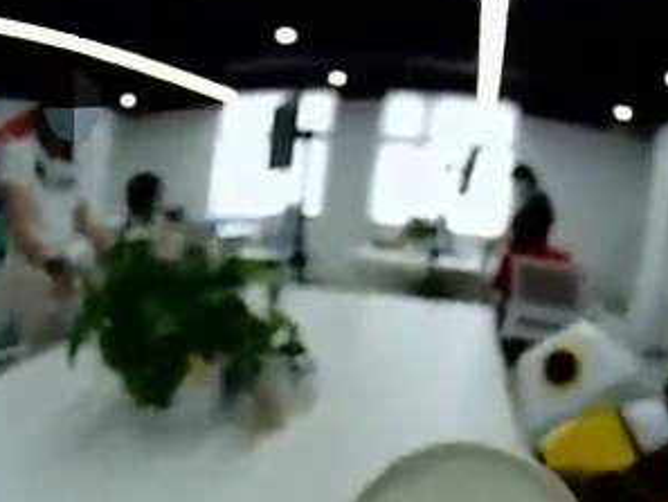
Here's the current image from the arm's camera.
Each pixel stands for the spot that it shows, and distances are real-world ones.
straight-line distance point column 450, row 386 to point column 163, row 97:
583 centimeters
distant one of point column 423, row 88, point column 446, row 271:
point column 423, row 88
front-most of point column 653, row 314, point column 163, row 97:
point column 653, row 314
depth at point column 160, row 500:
54 centimeters
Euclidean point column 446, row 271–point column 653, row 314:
243 centimeters
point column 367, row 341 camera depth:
131 centimeters
